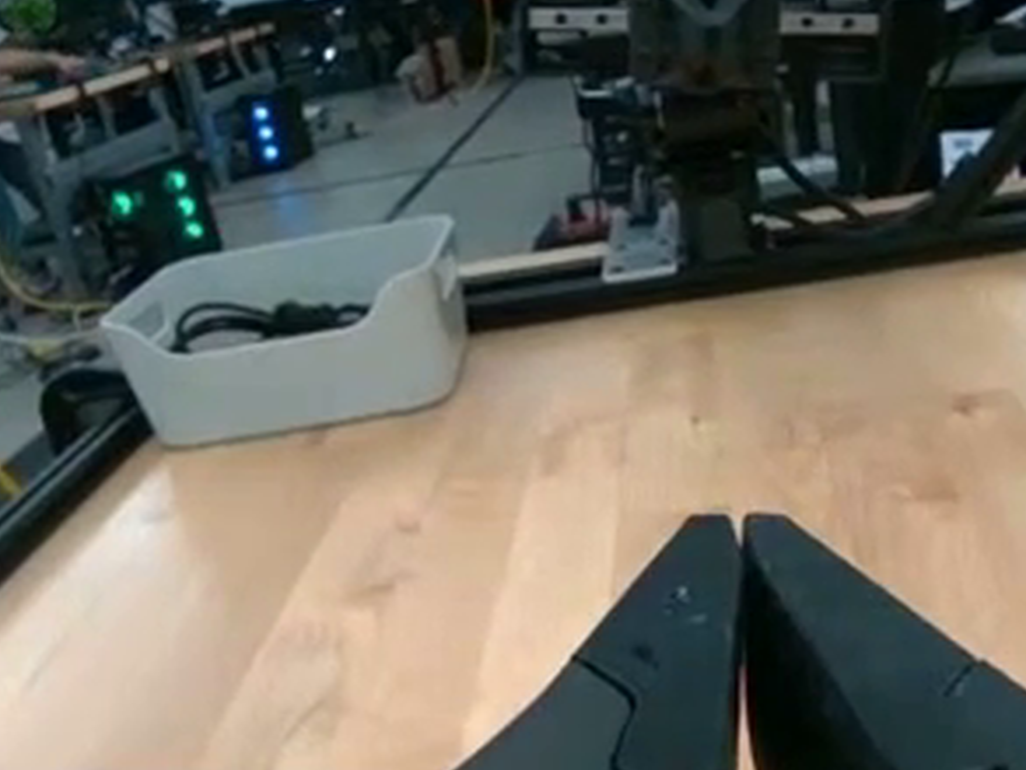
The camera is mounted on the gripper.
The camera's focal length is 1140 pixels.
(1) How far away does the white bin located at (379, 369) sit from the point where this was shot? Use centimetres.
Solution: 63.5 centimetres
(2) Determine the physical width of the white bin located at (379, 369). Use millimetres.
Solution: 193 millimetres
